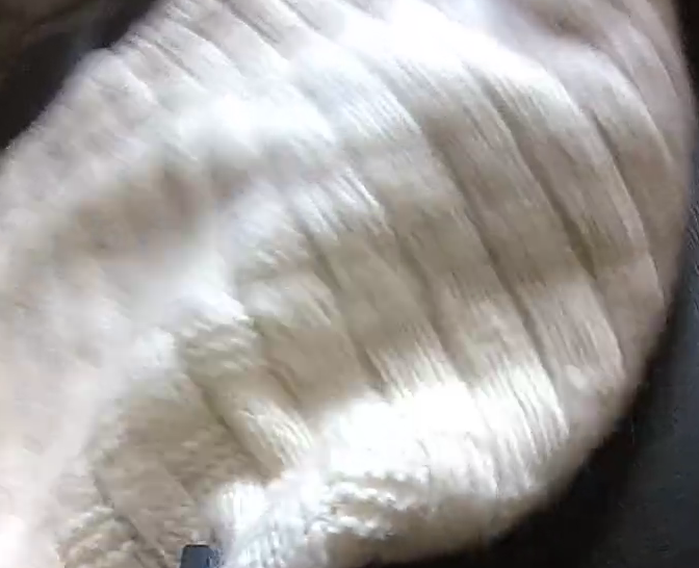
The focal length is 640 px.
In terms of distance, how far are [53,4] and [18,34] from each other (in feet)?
0.23

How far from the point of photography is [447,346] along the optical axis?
0.12 m

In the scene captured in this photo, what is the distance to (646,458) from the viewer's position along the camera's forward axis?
13.0 cm

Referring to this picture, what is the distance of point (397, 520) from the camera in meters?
0.09

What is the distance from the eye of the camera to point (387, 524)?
3.65 inches

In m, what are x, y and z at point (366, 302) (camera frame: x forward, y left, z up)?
(0.119, -0.003, -0.003)

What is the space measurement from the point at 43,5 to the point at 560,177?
0.82 meters

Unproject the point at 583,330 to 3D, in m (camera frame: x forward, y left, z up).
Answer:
(0.116, -0.045, -0.007)

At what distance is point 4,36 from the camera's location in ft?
2.43

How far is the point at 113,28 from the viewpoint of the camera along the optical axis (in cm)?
41.0

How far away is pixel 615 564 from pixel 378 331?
7.3cm

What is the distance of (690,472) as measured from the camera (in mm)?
124

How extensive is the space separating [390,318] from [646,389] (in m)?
0.07

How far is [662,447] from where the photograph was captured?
0.426 feet

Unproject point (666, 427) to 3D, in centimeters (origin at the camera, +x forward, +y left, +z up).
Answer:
(13.2, -7.4, -2.9)

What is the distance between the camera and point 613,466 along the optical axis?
0.13 m

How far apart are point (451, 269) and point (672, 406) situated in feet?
0.21
